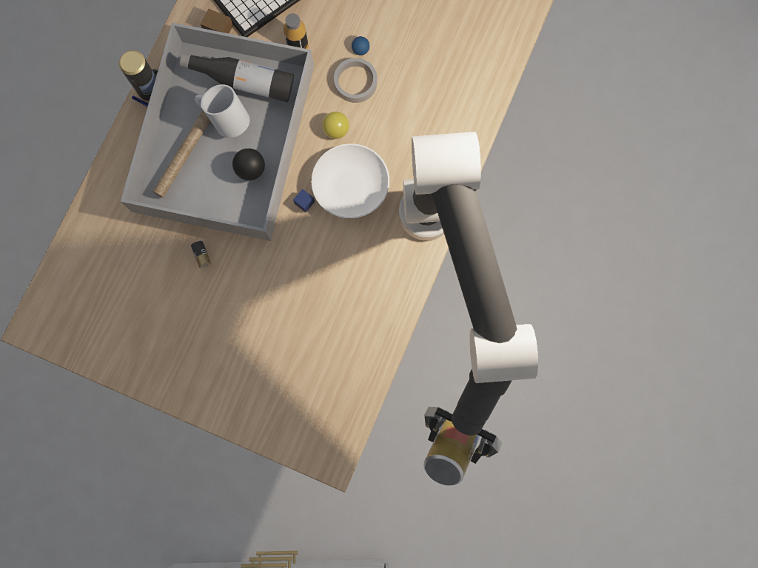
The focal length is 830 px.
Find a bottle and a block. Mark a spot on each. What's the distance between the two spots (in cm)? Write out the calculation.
Bottle: at (295, 32), depth: about 171.2 cm
Block: at (216, 21), depth: about 177.9 cm
Offset across the image: about 18.2 cm
Depth offset = 177.9 - 171.2 = 6.7 cm
Distance = sqrt(offset across the image^2 + depth offset^2) = sqrt(18.2^2 + 6.7^2) = 19.4 cm
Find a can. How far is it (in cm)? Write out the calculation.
Pixel: (138, 73)
Edges: (125, 52), (151, 91)
Size in pixels = sqrt((151 - 125)^2 + (91 - 52)^2) = 47 px
True size: about 9.9 cm
Depth = focal length * true size / size in pixels = 830 * 9.9 / 47 = 174.8 cm
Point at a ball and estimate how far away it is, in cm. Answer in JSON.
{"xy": [335, 125], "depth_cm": 170.9}
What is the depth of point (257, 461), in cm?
250.2
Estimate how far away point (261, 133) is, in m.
1.762
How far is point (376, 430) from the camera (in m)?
2.518
